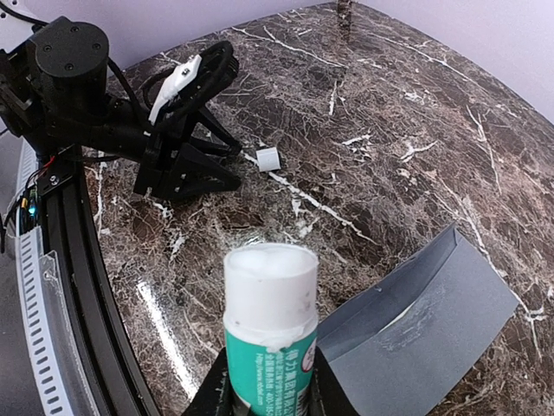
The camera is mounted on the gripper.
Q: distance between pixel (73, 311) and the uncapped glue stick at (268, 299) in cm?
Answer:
28.7
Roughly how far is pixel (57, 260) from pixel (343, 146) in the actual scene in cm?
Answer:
35.7
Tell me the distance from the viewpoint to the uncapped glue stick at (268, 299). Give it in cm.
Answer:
5.7
